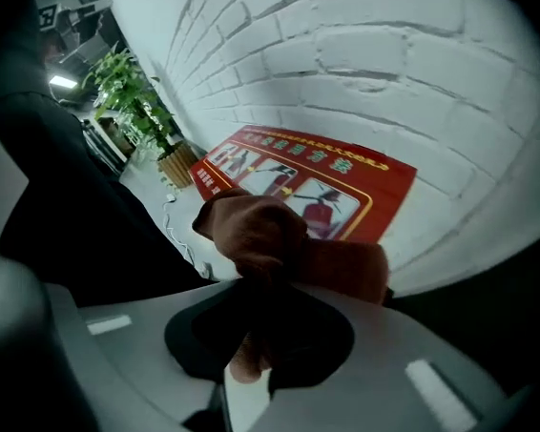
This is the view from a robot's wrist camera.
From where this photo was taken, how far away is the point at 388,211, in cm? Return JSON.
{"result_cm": 10.0}

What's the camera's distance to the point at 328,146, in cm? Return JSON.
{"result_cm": 16.5}

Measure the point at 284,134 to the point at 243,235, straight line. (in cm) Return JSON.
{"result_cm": 19.3}

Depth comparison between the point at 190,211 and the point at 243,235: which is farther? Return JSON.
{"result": "point at 190,211"}

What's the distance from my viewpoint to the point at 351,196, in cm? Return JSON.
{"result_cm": 12.0}

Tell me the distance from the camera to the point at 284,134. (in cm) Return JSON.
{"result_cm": 21.7}

